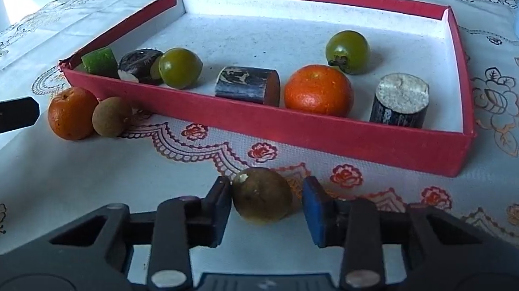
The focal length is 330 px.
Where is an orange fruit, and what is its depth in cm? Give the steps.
Position in the image: (316, 88)
Endpoints: (285, 84), (353, 93)
Apparent span = sqrt((353 - 285)**2 + (93 - 84)**2) = 69 px
Real span ~ 4.2 cm
Distance = focal length * real span / apparent span = 330 * 4.2 / 69 = 20.1 cm
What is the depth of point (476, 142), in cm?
18.4
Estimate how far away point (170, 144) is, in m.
0.21
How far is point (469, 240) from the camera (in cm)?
6.4
